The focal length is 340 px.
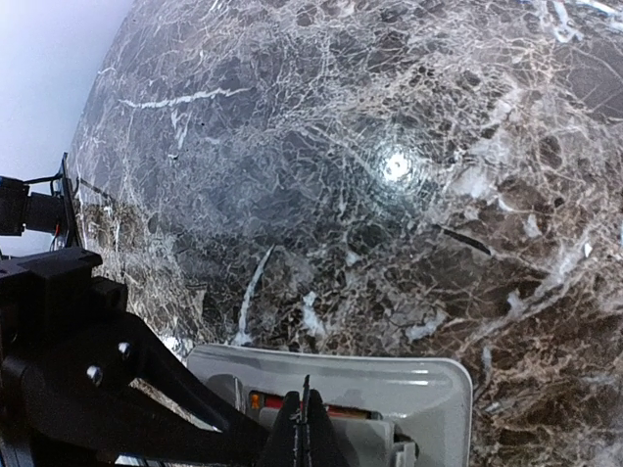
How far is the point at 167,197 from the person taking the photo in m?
0.218

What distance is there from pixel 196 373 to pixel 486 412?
12.1cm

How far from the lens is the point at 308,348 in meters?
0.131

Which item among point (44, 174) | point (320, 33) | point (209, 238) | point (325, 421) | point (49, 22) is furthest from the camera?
point (44, 174)

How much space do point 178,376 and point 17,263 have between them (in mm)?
70

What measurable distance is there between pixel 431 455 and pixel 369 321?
53mm

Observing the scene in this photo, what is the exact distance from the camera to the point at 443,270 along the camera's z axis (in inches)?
4.06

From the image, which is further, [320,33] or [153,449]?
[320,33]

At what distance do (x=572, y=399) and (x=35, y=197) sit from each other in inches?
24.25

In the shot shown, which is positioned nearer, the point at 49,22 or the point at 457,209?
the point at 457,209

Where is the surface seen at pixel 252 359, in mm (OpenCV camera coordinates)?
(-24, 52, 129)

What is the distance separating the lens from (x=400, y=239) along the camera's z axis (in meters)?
0.114

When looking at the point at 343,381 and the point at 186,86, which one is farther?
the point at 186,86

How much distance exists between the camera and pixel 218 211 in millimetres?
178

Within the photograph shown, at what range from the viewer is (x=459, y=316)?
0.320 feet

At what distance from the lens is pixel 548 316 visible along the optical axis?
0.264 ft

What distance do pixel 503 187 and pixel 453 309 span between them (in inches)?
1.66

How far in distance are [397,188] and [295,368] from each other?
75mm

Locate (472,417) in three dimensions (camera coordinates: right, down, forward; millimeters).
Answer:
(52, 59, 88)

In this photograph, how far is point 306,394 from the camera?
8.9 centimetres

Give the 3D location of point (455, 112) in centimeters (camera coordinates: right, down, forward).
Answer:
(5.1, -4.3, 10.7)

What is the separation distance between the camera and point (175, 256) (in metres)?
0.202

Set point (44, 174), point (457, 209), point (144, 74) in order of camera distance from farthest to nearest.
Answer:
point (44, 174)
point (144, 74)
point (457, 209)
